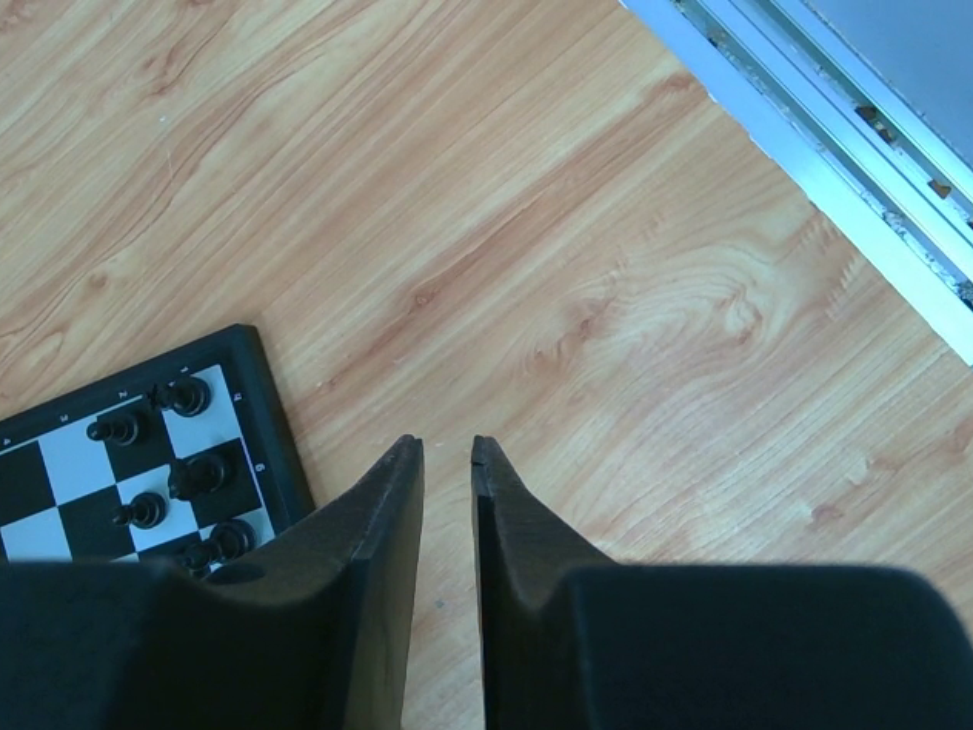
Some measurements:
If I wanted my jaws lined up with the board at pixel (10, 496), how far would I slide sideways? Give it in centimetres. 20.6 cm left
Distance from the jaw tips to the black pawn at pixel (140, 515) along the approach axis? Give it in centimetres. approx. 5.2 cm
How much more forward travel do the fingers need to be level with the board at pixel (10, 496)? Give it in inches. approx. 2.6 in
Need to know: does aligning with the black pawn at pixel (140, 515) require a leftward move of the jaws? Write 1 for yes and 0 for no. 1
